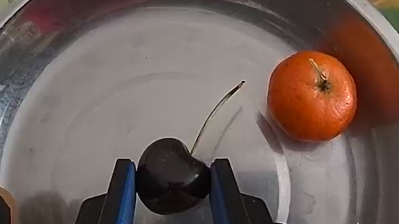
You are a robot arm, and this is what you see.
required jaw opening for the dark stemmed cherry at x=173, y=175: 2.7 centimetres
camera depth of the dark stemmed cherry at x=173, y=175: 11.5 centimetres
